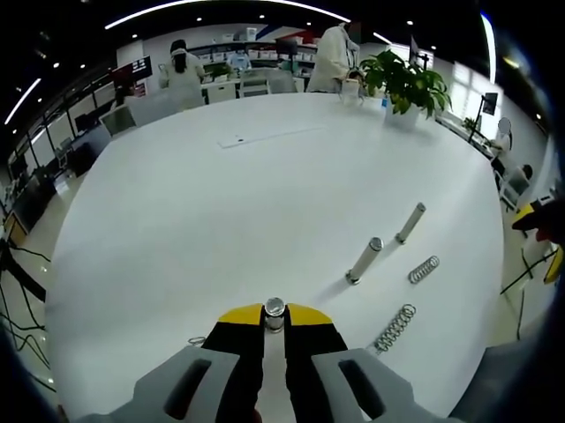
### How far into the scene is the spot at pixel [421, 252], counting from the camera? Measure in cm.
18.5

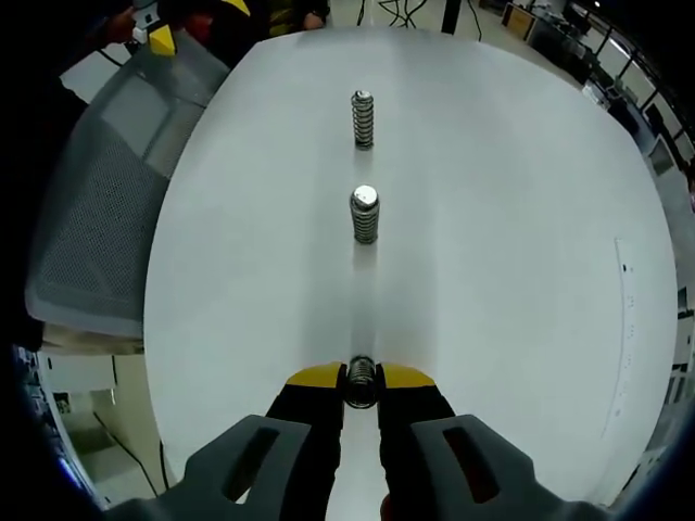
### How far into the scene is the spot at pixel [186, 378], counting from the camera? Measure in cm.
14.5

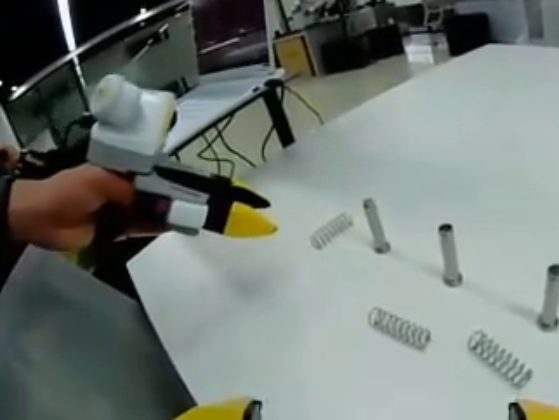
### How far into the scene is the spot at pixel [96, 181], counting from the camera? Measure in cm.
28.5

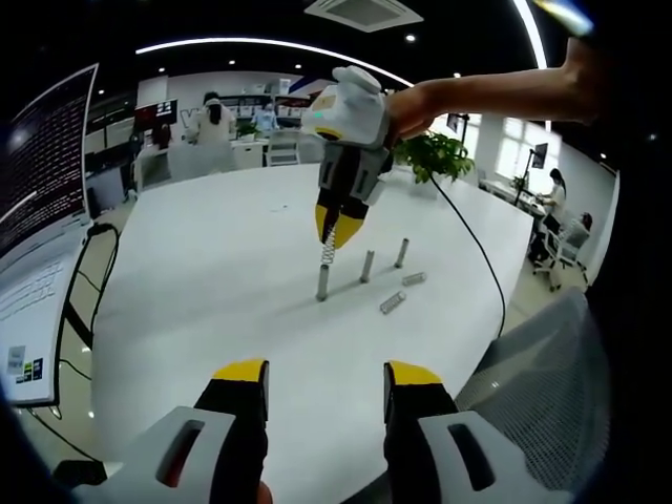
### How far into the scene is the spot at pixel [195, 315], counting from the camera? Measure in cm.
26.6

